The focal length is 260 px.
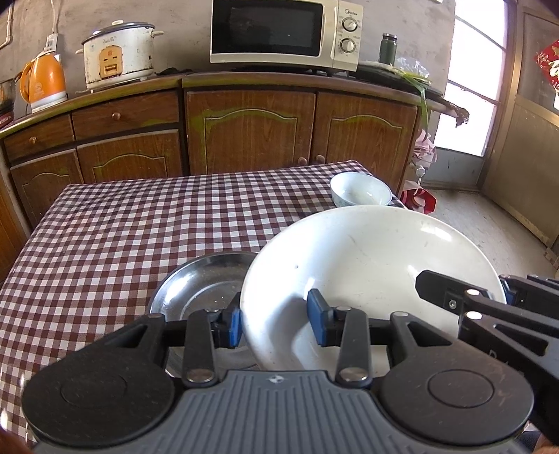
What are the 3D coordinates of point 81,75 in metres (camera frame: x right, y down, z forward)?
(-0.945, -0.780, 0.796)

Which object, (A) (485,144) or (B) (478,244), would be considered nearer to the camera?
(B) (478,244)

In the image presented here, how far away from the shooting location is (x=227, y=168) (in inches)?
30.69

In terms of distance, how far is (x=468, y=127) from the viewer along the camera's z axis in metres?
1.516

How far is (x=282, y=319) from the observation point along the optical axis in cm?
14.2

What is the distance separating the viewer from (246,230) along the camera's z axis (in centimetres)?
48.2

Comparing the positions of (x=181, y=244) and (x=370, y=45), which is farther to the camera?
(x=370, y=45)

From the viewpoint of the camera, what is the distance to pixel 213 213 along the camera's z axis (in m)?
0.515

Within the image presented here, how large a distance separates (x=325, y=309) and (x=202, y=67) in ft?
3.950

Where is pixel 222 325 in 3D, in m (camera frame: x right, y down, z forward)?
(-0.022, 0.036, 0.100)

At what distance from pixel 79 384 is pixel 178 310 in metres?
0.298

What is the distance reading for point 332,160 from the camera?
81.8cm

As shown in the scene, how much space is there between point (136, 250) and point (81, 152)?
545 mm

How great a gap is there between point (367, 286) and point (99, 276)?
0.409 metres

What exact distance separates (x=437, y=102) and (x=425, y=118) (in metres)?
0.154

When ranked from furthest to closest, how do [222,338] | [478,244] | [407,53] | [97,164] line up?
[478,244] > [407,53] > [97,164] > [222,338]

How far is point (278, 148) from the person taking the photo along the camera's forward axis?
2.512 feet

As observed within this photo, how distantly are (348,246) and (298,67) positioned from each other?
76.4cm

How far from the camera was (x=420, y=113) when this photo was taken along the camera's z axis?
73.3 centimetres

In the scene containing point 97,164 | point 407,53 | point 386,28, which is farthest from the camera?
point 407,53

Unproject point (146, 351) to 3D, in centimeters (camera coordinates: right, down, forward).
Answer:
(-4.1, 3.6, 6.8)

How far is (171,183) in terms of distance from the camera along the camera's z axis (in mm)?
612

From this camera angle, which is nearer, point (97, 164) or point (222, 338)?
point (222, 338)
